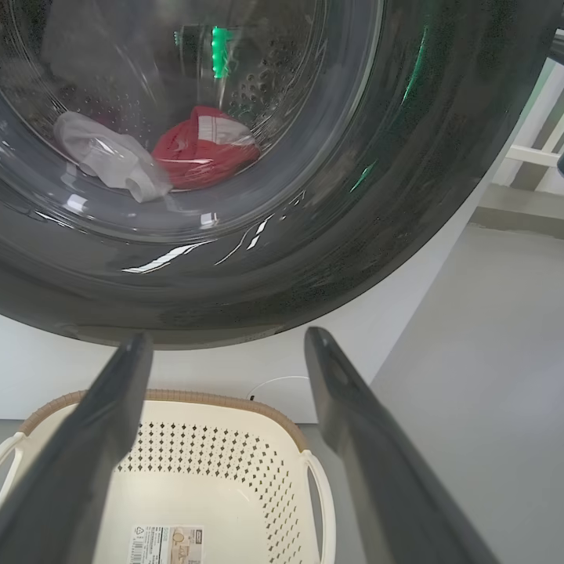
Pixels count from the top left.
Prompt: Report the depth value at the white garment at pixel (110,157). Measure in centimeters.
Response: I'd estimate 32 centimeters.

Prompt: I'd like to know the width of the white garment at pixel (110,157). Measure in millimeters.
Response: It's about 43 millimeters across.

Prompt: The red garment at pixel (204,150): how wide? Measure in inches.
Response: It measures about 3 inches.

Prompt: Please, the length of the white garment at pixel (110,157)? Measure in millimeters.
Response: About 107 millimeters.

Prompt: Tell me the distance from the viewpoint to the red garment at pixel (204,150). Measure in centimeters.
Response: Its depth is about 36 centimeters.

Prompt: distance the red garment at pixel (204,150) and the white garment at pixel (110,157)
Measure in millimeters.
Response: The distance is about 87 millimeters.

